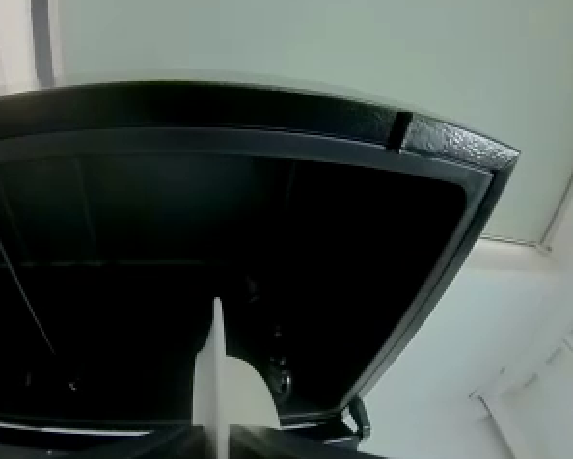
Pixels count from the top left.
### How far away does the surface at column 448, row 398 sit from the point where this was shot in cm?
151.1

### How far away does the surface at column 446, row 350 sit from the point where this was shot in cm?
117.3

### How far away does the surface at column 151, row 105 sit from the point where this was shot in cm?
11.6

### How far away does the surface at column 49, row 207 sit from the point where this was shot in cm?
36.9

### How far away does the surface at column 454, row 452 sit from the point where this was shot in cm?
128.3

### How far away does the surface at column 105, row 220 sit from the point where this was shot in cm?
41.4

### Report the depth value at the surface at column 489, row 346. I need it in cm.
128.1

